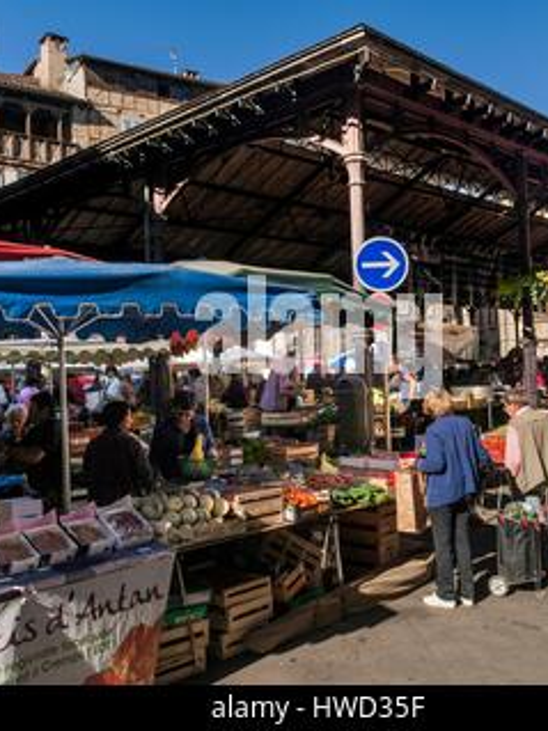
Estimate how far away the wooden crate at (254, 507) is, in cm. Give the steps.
Edge pixels: (230, 504), (283, 504)
Physical size ≈ 37.8 cm
Size in the image = 283 - 230 = 53 px
Focal length ≈ 740 px
Distance = focal length · physical size / size in the image = 740 · 37.8 / 53 = 527.8 cm
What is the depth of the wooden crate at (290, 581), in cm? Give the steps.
Edge pixels: (273, 593), (308, 575)
Physical size ≈ 29.3 cm
Size in the image = √((308 - 273)² + (593 - 575)²) = 39 px
Distance = focal length · physical size / size in the image = 740 · 29.3 / 39 = 555.9 cm
